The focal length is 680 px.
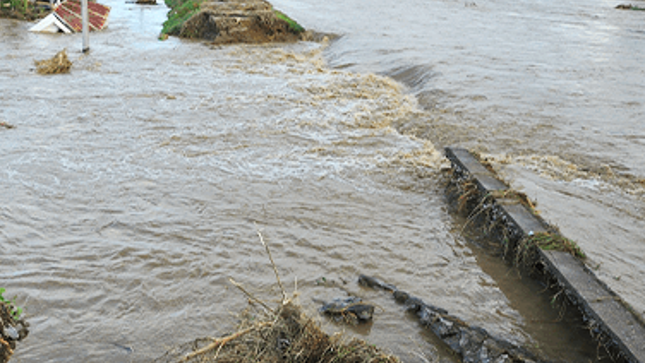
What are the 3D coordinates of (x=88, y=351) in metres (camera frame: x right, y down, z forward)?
(-2.11, 1.55, 5.80)

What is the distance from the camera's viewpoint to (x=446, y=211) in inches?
411

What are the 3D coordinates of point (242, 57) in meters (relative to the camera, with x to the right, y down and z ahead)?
(-3.19, -4.84, 26.61)

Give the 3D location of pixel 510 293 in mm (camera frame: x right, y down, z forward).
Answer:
(1967, 1229, 7814)

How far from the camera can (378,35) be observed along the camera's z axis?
33575mm

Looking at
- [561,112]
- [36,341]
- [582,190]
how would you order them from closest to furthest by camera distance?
[36,341]
[582,190]
[561,112]

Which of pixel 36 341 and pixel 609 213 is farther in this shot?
pixel 609 213

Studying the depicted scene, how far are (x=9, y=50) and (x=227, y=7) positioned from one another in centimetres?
1347

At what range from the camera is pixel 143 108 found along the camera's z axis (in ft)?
54.8

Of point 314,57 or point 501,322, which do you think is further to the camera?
point 314,57

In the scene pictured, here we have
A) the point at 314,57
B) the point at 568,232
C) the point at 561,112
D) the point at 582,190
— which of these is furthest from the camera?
the point at 314,57

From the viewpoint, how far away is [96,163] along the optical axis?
11.8 m

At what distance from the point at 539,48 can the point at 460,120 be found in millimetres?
15452

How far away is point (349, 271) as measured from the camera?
7977mm

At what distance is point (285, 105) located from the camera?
1760 centimetres

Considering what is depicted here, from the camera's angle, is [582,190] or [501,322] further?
[582,190]

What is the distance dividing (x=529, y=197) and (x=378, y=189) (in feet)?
7.20

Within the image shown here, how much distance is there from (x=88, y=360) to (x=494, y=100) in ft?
49.0

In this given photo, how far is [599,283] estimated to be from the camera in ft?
24.1

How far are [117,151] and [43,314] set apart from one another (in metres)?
6.70

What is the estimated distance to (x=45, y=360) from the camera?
559 cm

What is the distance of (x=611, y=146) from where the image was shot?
14729mm

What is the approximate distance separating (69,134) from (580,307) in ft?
34.6
